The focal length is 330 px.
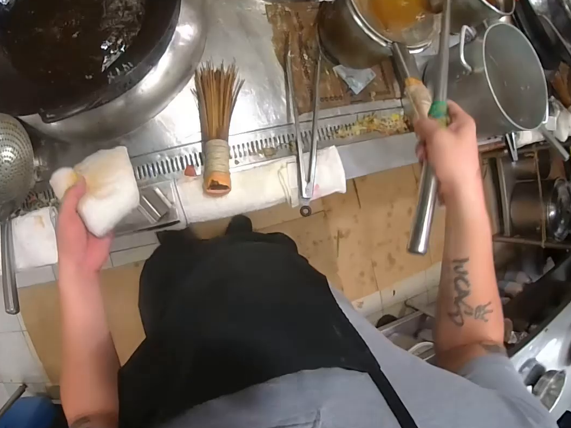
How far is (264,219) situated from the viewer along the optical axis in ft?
4.583

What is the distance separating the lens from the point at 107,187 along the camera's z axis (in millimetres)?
391

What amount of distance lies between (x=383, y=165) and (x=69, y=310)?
70.6cm

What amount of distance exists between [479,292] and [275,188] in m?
0.437

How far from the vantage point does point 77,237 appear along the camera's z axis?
368 millimetres

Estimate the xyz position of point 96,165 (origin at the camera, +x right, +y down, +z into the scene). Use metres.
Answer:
(-0.275, -0.069, 0.427)

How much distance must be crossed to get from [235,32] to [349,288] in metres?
1.225

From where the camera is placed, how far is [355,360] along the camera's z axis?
0.268 metres

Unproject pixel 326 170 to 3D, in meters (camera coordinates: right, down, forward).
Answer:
(0.086, -0.090, 0.685)

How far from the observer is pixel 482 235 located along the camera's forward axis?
1.126 ft

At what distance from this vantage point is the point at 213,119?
24.44 inches

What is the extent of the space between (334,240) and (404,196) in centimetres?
46.8

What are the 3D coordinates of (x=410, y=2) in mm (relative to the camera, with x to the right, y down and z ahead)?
(277, -437, 565)

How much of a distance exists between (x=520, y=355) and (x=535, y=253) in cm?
116.2

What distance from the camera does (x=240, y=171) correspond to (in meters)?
0.649

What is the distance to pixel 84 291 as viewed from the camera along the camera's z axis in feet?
1.190

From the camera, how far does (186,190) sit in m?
0.614
